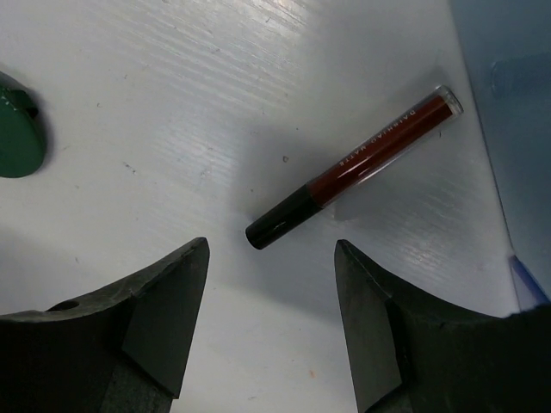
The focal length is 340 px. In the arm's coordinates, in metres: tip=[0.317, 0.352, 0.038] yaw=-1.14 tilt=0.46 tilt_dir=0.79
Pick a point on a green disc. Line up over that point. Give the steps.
Green disc: pixel (21, 138)
Spot straight below the gripper: (274, 236)
Gap right in the image ≈ -0.120 m
Gap up in the image ≈ 0.042 m
Image right, in the arm's axes = (cos(yaw), sin(yaw)) = (cos(-1.14), sin(-1.14)) = (0.418, -0.909)
Image up, in the arm's axes = (-sin(yaw), cos(yaw)) = (0.909, 0.418)
Move = gap right · image right + gap up · image up = -0.120 · (0.418, -0.909) + 0.042 · (0.909, 0.418) = (-0.012, 0.127) m
Target = tip + move = (0.317, 0.352) + (-0.012, 0.127) = (0.305, 0.479) m
Distance to move = √((-0.012)² + 0.127²) = 0.128 m
Lined up before the move (within 0.02 m)? 0.128 ≥ 0.02, so no
